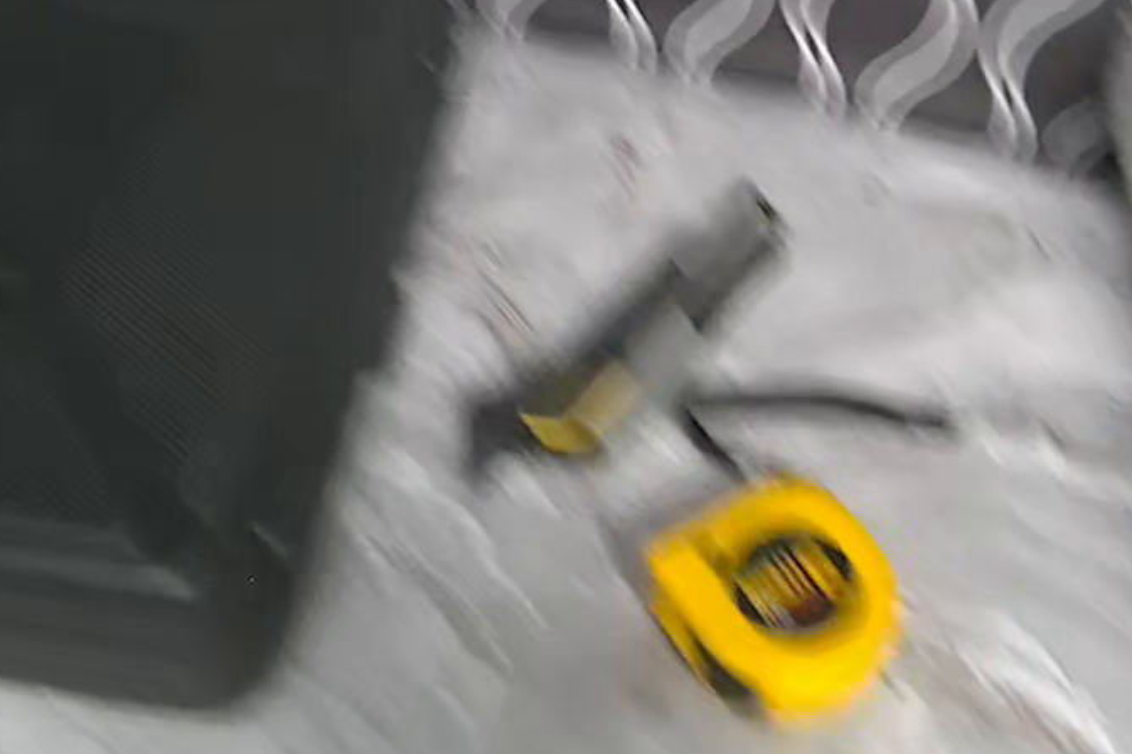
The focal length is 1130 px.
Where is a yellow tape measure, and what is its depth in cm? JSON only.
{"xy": [767, 573], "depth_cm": 30.0}
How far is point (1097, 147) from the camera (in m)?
0.462
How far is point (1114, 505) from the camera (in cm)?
35.9
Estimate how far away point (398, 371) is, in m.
0.351
